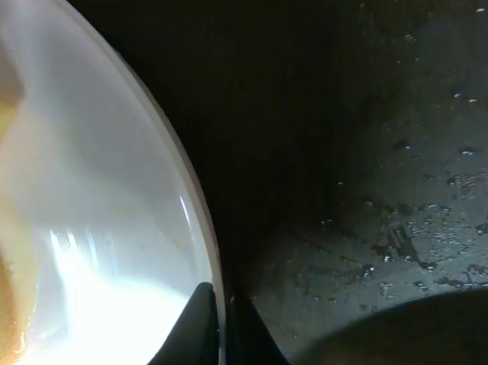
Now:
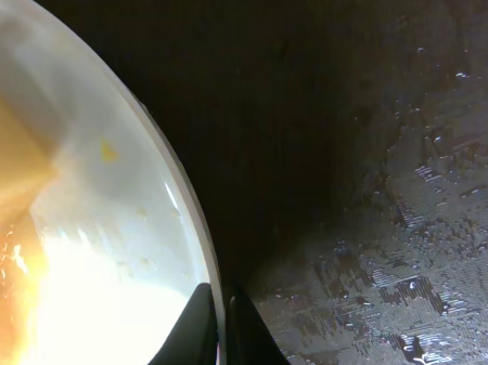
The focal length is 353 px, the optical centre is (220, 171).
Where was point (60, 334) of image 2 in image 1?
out of view
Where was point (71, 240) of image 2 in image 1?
[133, 291]
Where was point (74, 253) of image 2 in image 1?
[137, 304]
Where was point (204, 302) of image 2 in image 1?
on the gripper
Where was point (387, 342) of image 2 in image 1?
out of view
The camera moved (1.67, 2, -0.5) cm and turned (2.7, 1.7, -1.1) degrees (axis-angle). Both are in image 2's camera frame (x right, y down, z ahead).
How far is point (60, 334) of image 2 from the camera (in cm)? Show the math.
In image 1: out of view, so can't triangulate
Estimated depth ≈ 12.1 cm
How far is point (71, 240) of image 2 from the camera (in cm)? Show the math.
In image 1: (133, 291)
Lens distortion: small
Without the rotation = (133, 291) rotated by (-2.7, -1.7, 1.1) degrees = (118, 309)
Shift in y = 309 − 240 = 69 px
Pixels from centre = 309 − 171 = 138 px
Depth = (focal length × move down − pixels from centre × move ahead) / shift = (353 × 2 − 138 × (-0.5)) / 69 = (706 − (-69)) / 69 = 775 / 69 = 11.2 cm
